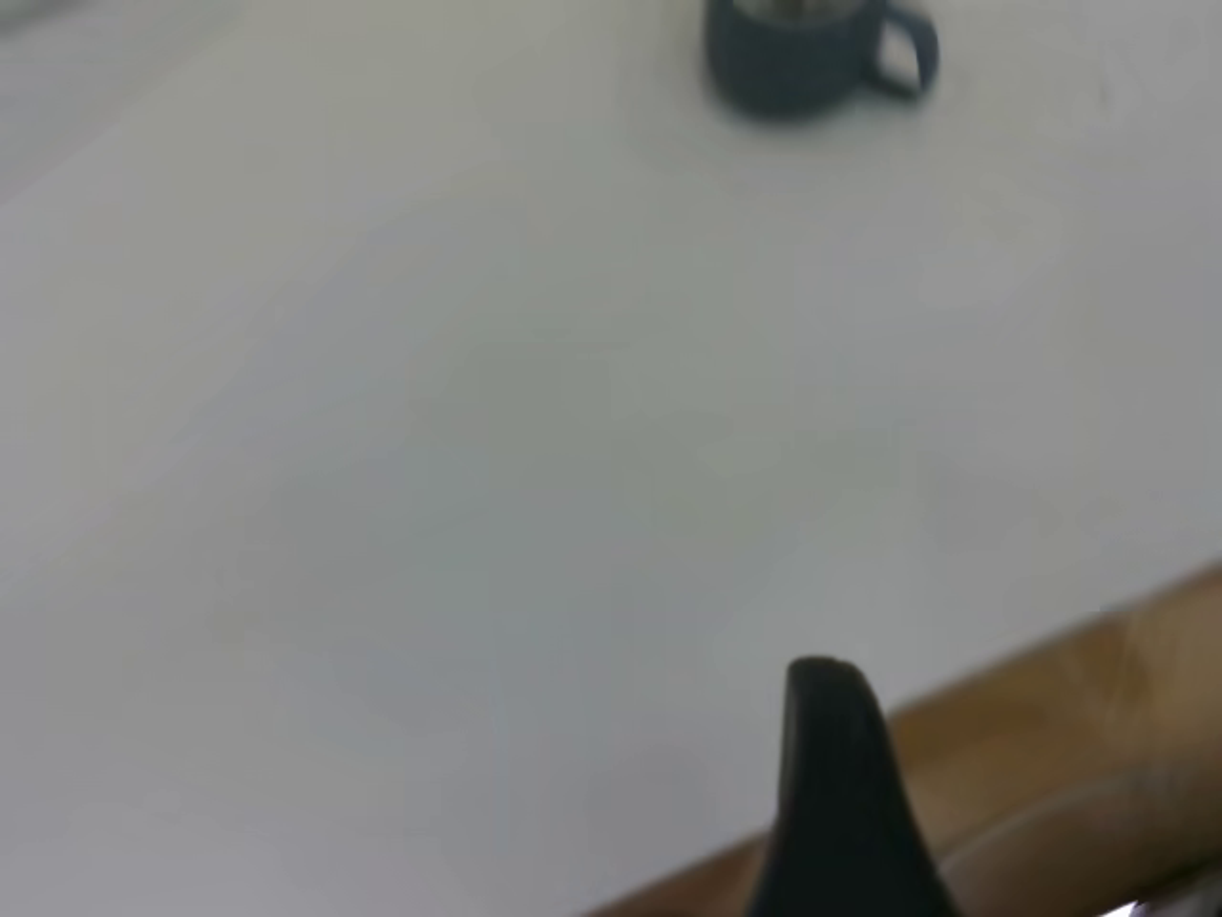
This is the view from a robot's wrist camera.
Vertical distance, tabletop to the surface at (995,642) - 0 centimeters.
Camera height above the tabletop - 54 centimeters.
